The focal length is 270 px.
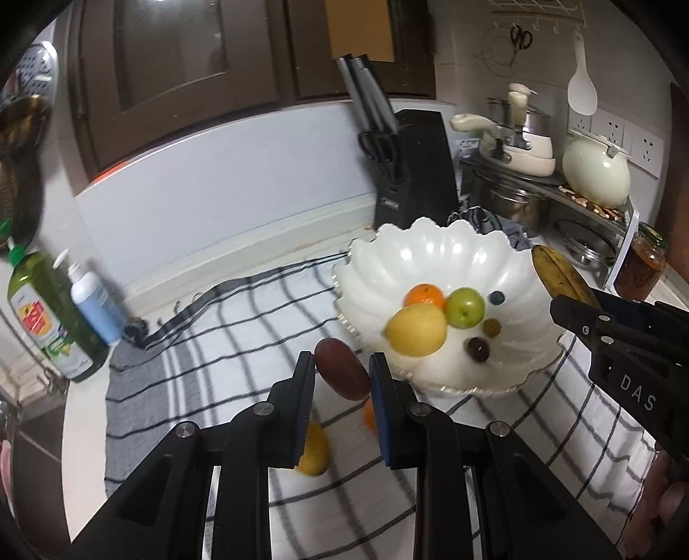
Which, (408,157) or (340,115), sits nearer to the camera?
(408,157)

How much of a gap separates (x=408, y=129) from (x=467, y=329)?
0.293 meters

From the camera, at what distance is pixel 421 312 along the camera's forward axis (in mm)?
256

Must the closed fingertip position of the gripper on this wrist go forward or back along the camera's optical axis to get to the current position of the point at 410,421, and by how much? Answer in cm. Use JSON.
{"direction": "back", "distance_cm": 6.1}

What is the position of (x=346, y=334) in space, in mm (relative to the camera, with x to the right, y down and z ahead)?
(7, 52, 323)

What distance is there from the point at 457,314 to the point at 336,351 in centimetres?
21.0

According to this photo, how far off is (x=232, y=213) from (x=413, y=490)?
1.483 ft

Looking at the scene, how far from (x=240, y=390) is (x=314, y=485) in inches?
5.35

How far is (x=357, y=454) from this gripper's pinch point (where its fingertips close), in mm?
140

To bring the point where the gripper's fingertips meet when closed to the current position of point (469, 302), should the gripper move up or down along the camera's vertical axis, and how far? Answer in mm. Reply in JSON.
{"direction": "up", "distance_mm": 24}

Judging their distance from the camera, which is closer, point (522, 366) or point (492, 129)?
point (522, 366)

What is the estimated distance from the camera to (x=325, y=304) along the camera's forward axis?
0.367m

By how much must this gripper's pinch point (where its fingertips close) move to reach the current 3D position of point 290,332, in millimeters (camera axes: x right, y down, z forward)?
(-64, 17, 203)

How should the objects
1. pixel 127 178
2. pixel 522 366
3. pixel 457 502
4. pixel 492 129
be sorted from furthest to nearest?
pixel 492 129 > pixel 127 178 > pixel 522 366 > pixel 457 502

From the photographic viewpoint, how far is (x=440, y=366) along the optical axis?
0.263 metres

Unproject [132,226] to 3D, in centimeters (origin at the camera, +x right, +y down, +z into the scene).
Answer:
(-33.5, -10.6, 32.0)

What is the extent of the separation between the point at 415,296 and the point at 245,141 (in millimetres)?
338

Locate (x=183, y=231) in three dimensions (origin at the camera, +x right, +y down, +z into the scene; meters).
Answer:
(-0.260, -0.101, 0.375)

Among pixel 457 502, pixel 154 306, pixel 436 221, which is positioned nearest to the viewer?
pixel 457 502

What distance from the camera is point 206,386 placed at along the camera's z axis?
27.7cm

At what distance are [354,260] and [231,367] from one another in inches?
8.13

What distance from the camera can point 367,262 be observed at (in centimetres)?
35.6

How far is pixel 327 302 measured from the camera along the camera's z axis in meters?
0.370

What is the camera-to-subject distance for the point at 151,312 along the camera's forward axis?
39.0cm

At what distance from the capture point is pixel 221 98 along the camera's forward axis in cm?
30.1

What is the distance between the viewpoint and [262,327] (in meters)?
0.344

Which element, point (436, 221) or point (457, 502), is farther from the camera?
point (436, 221)
